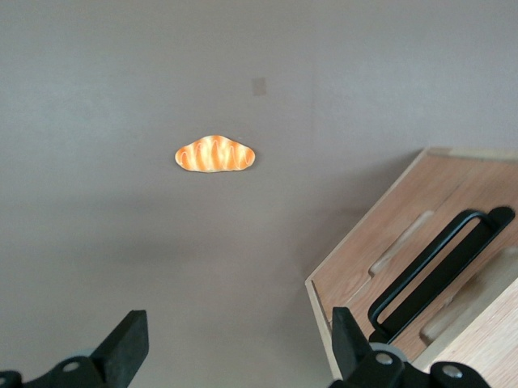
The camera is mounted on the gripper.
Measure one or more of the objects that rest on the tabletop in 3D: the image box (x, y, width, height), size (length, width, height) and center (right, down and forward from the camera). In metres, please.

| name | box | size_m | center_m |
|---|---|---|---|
| orange bread | [175, 135, 80, 38] | [0.129, 0.060, 0.034] | [-0.074, -0.069, 0.540] |

